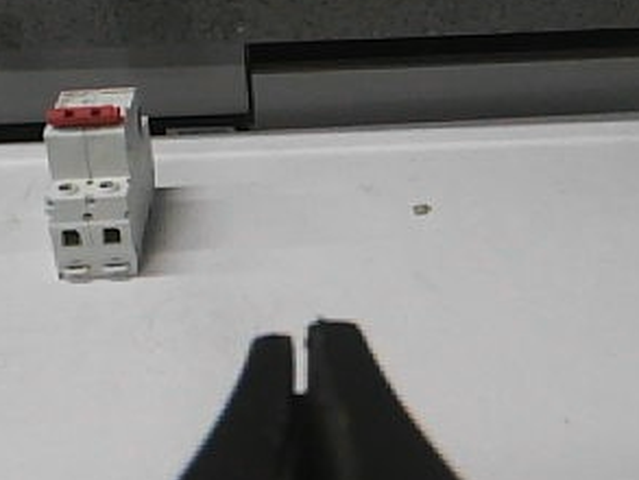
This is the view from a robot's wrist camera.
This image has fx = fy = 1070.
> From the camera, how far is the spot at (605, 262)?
~0.478 m
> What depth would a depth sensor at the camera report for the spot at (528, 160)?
~0.558 m
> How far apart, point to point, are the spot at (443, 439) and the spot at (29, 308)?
~0.189 m
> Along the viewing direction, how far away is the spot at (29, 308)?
~0.465 m
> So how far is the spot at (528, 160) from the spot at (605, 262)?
~0.096 m
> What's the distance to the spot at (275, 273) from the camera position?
~0.480 m
